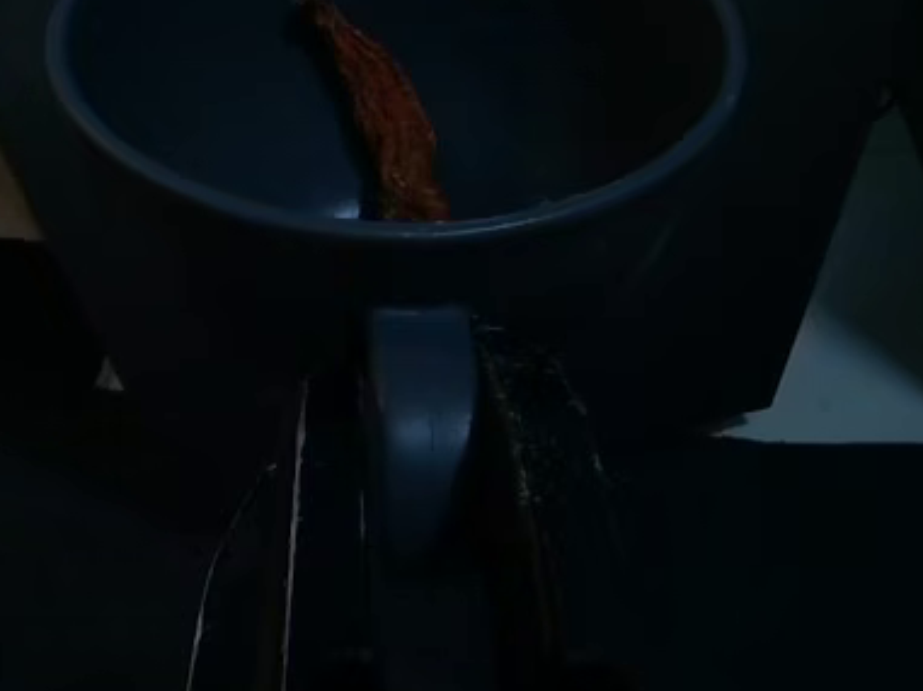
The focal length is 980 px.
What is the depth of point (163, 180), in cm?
11.1
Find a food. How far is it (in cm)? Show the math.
Position in the image: (391, 120)
Opposite edges: (354, 112), (412, 88)
Apparent size = √((412 - 354)² + (112 - 88)²) = 63 px
Actual size ≈ 1.2 cm
Depth = focal length × actual size / apparent size = 980 × 1.2 / 63 = 18.7 cm
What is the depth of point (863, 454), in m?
0.876
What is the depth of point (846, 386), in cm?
100.0
